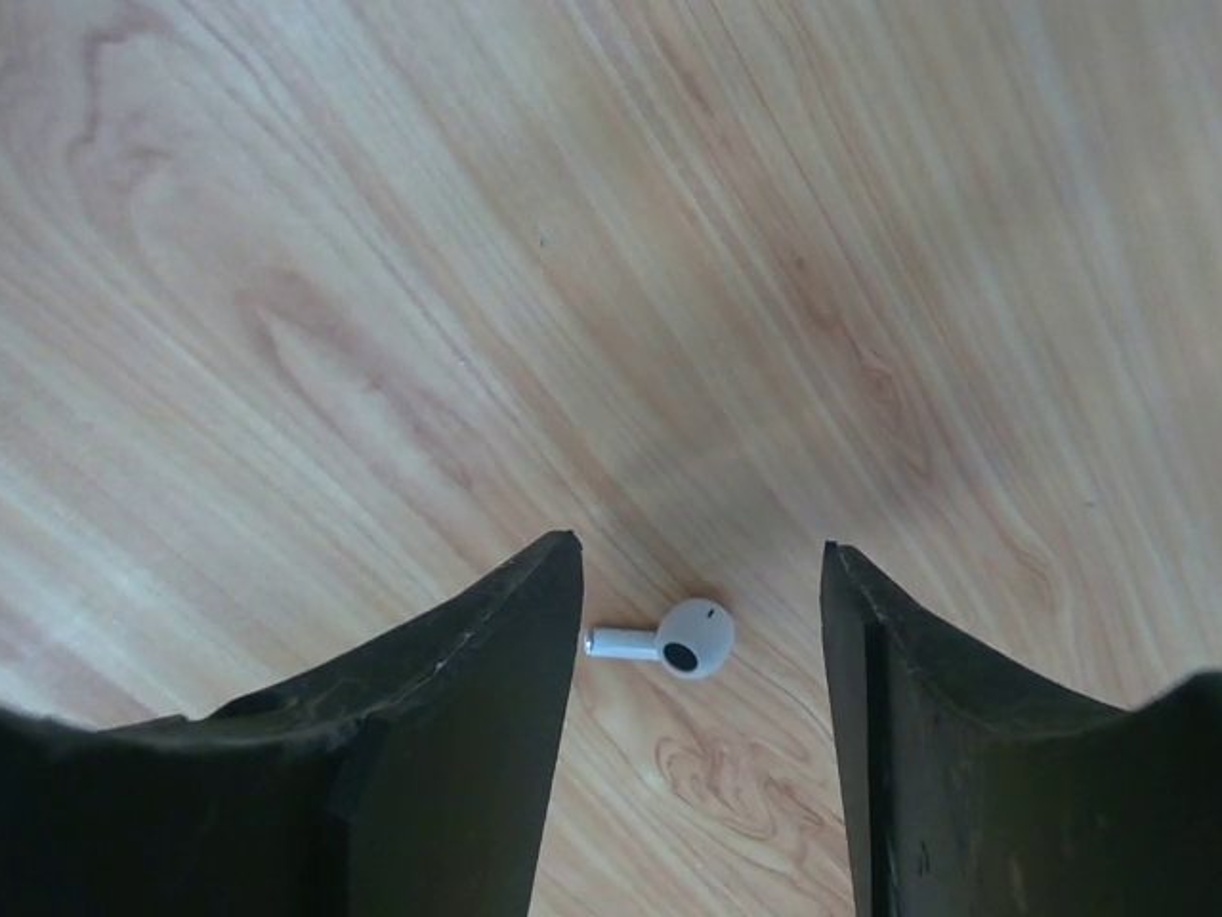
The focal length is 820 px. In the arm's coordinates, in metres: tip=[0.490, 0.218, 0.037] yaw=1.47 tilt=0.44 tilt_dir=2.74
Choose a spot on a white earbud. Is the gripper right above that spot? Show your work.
White earbud: pixel (686, 644)
Going straight down, the gripper lands at: (690, 504)
Error right in the picture ≈ -0.003 m
Error up in the picture ≈ -0.023 m
Picture right, in the arm's axes = (cos(yaw), sin(yaw)) = (cos(1.47), sin(1.47)) = (0.101, 0.995)
Picture up, in the arm's axes = (-sin(yaw), cos(yaw)) = (-0.995, 0.101)
Move = error right * picture right + error up * picture up = -0.003 * (0.101, 0.995) + (-0.023) * (-0.995, 0.101) = (0.023, -0.005) m
Goal = tip + move = (0.490, 0.218) + (0.023, -0.005) = (0.513, 0.213) m
Distance to move = sqrt(0.023^2 + (-0.005)^2) = 0.024 m
Lined up (within 0.02 m)? 0.024 >= 0.02, so no
